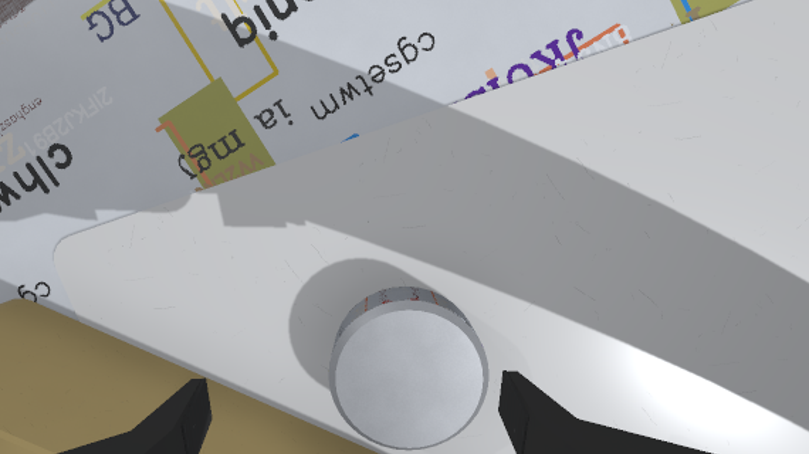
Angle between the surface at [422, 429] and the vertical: 90°
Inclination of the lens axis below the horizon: 81°
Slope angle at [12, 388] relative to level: 90°
